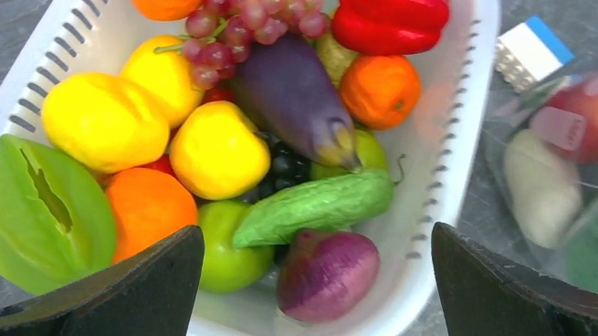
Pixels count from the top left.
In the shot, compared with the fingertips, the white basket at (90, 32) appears higher.
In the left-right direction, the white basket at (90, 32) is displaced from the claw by 15.9 cm left.
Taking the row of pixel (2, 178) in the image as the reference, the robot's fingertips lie below it.
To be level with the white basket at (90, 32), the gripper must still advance 17.8 cm.
